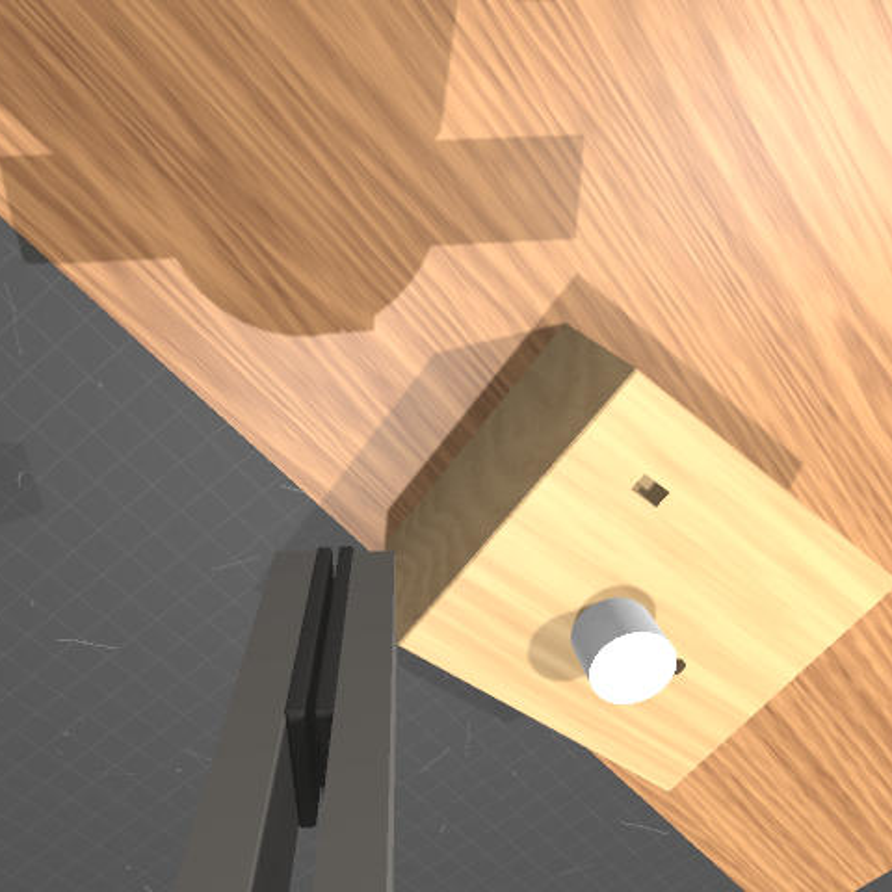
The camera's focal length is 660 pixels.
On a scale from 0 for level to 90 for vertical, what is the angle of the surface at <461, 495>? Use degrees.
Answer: ~90 deg.
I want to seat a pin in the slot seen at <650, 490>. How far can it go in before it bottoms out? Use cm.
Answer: ~0.5 cm.
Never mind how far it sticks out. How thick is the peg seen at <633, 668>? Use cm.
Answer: ~1.9 cm.
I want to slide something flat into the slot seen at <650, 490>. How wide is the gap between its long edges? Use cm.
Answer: ~0.4 cm.
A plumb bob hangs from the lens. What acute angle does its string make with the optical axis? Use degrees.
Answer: ~24 deg.
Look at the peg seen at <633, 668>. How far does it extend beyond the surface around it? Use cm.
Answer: ~1.2 cm.
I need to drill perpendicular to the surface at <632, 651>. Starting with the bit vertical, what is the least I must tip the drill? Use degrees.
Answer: ~0 deg.
